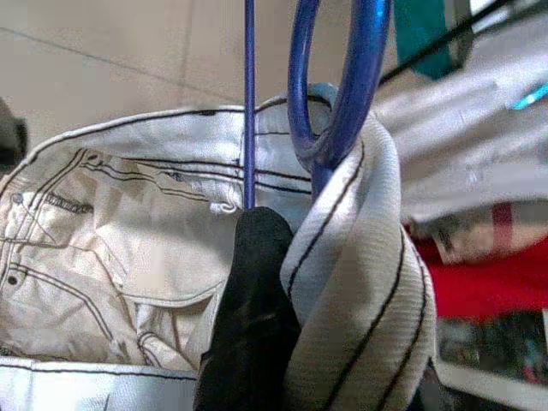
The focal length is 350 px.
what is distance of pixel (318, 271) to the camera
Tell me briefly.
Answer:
The camera sees pixel (318, 271) at a depth of 66 mm.
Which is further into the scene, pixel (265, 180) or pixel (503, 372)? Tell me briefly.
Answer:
Between pixel (265, 180) and pixel (503, 372), the greater distance from the camera belongs to pixel (503, 372).
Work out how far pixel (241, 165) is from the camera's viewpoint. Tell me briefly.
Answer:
From the lens, pixel (241, 165) is about 127 mm away.
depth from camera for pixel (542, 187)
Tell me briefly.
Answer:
Pixel (542, 187) is at a depth of 353 mm.
